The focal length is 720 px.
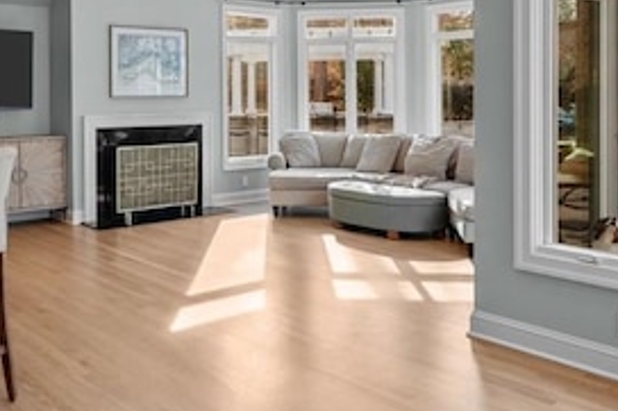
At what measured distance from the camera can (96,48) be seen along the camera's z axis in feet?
23.5

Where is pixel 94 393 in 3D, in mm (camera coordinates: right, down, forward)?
(-957, 821, 3220)

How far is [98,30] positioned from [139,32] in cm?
48

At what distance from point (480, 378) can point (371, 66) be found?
5830mm

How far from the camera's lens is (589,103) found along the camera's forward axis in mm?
3728

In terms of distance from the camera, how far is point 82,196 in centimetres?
727

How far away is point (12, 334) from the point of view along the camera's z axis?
3.91m

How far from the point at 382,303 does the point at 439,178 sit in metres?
2.80

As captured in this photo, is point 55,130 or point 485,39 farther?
point 55,130

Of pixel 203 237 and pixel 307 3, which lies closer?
pixel 203 237

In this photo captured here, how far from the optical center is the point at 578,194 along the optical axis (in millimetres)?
3800

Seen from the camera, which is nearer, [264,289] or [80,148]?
[264,289]

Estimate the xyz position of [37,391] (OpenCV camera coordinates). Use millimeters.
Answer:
(-1217, 820, 3219)

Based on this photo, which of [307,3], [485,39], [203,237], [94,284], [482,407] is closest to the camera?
[482,407]

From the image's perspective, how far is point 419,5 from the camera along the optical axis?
8468 millimetres

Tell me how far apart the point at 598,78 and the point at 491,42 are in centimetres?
54

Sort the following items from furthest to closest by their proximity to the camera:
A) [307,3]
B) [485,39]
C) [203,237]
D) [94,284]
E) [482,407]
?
[307,3] → [203,237] → [94,284] → [485,39] → [482,407]

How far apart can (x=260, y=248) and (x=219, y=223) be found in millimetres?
1259

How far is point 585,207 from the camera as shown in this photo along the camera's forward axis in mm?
3771

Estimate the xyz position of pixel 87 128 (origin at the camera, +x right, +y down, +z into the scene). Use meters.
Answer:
(-2.29, -0.80, 7.15)

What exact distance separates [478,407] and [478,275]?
3.29ft

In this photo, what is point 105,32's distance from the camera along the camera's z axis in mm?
7208

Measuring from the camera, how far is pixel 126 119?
745 cm
